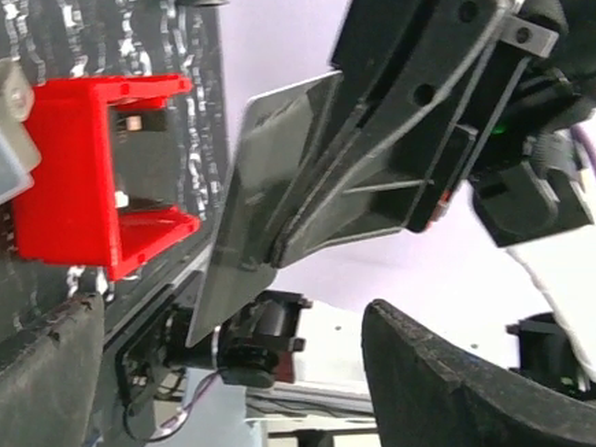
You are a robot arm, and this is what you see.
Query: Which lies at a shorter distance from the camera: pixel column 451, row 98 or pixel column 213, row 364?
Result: pixel column 451, row 98
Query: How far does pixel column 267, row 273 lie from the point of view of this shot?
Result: 21.3 centimetres
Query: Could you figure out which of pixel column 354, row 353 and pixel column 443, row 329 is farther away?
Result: pixel column 443, row 329
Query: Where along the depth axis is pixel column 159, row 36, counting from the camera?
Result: 57.8 centimetres
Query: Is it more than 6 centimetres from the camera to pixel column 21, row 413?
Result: yes
